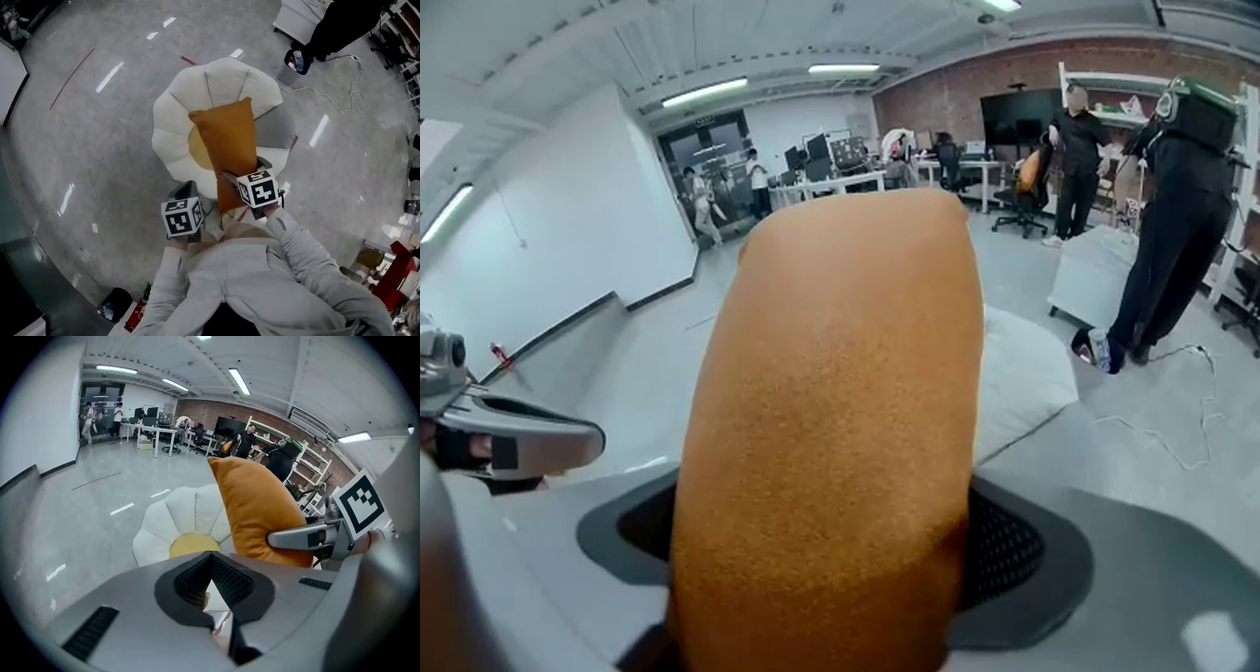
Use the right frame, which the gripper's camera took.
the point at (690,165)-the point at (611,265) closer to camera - The point at (611,265).
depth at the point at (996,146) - 275 centimeters.
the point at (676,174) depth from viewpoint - 361 centimeters.
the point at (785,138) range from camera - 412 centimeters.
